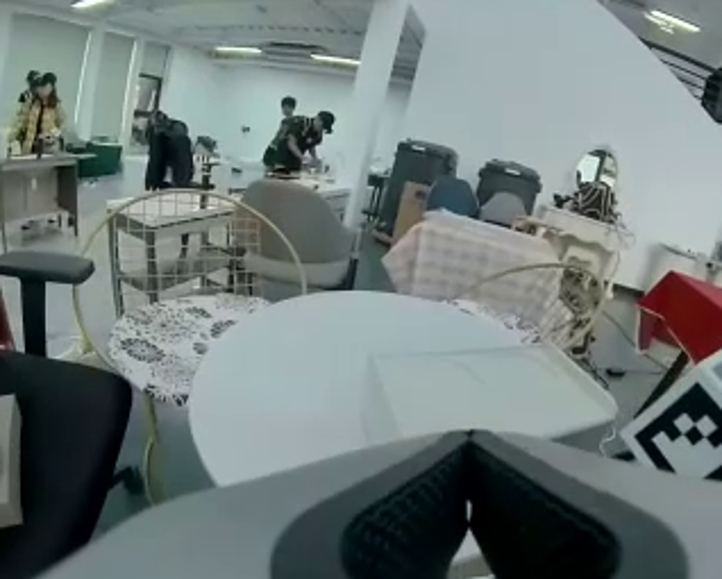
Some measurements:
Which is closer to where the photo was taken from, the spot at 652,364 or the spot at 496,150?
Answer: the spot at 652,364
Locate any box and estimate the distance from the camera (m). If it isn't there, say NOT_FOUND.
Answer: 480,380, 0.34 m
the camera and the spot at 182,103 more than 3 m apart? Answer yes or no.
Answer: yes
